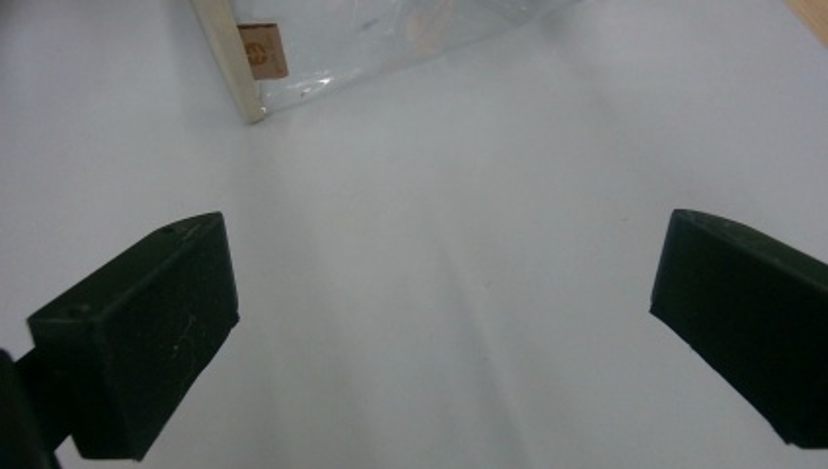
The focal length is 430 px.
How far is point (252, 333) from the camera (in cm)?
20.0
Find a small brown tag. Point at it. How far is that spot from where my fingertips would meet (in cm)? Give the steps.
Where the fingertips would meet: pixel (446, 259), depth ≈ 11.2 cm
Small brown tag: pixel (260, 34), depth ≈ 19.2 cm
Ahead = object depth - fingertip depth = 19.2 - 11.2 = 8.0 cm
Right of the fingertips ≈ -7.8 cm
Down from the fingertips ≈ -9.8 cm
Distance = √(ahead² + right² + down²) = √(8.0² + (-7.8)² + (-9.8)²) = 14.9 cm
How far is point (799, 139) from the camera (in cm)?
23.2
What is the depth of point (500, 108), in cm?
24.1
